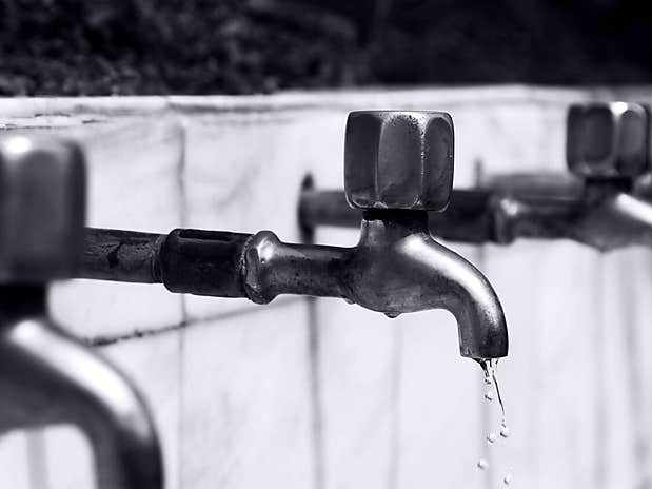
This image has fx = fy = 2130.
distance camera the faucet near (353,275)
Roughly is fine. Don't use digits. eighty-six centimetres
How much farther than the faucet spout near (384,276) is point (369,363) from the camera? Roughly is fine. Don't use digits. twenty-nine centimetres
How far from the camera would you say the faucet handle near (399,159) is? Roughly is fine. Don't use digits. eighty-six centimetres
